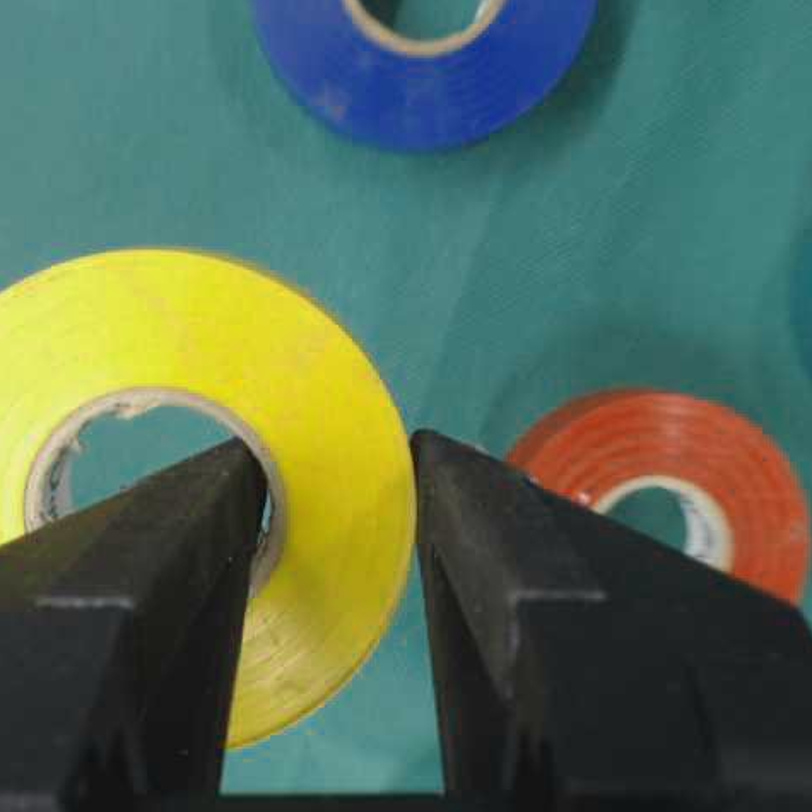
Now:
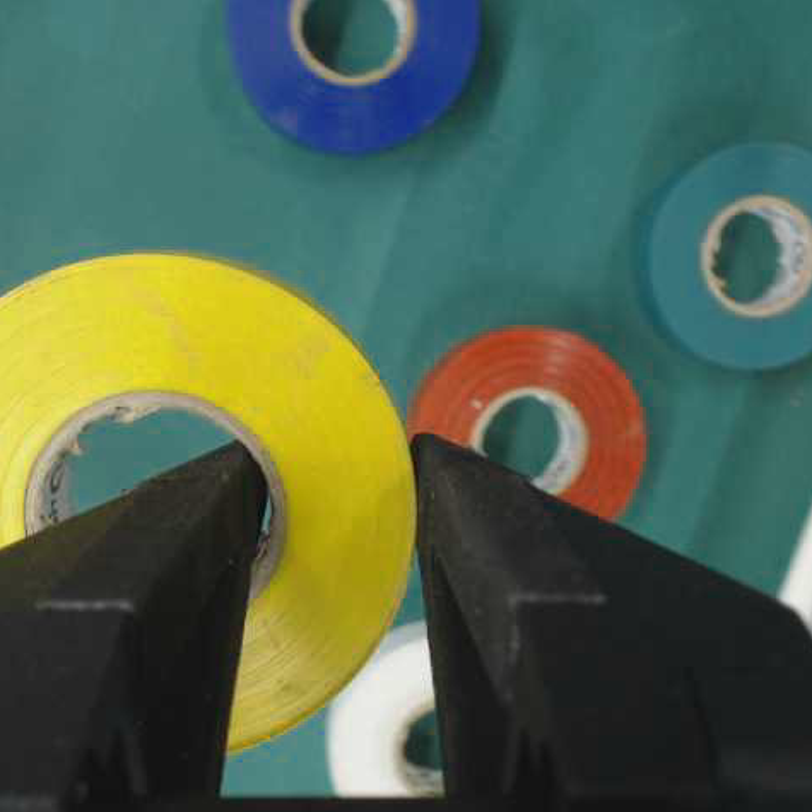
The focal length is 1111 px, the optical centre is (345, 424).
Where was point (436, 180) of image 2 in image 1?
[531, 189]
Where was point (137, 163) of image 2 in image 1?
[127, 160]
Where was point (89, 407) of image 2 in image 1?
moved
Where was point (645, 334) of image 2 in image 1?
[806, 400]
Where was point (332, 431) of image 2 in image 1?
moved
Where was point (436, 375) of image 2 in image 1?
[528, 455]
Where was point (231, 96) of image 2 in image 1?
[255, 71]
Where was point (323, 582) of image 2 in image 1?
moved
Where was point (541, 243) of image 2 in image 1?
[669, 276]
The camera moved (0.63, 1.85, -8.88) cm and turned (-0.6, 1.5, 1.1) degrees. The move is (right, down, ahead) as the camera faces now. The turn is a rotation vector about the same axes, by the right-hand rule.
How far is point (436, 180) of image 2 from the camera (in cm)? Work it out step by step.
In image 1: (531, 189)
Lens distortion: small
Without the rotation = (531, 189) rotated by (0.6, -1.5, -1.1) degrees = (497, 175)
Parallax in x = 497 - 436 = 61 px
Pixels from centre = 497 - 345 = 152 px
Depth = (focal length × move right - pixels from centre × move ahead) / parallax = (1111 × 0.63 - 152 × (-8.88)) / 61 = (699.93 - (-1349.76)) / 61 = 2049.69 / 61 = 33.6 cm
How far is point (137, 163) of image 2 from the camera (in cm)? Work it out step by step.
In image 1: (127, 160)
Lens distortion: small
Without the rotation = (127, 160) rotated by (0.6, -1.5, -1.1) degrees = (91, 151)
Parallax in x = 91 - 137 = -46 px
Pixels from centre = 91 - 345 = -254 px
Depth = (focal length × move right - pixels from centre × move ahead) / parallax = (1111 × 0.63 - (-254) × (-8.88)) / (-46) = (699.93 - 2255.52) / (-46) = -1555.59 / (-46) = 33.8 cm
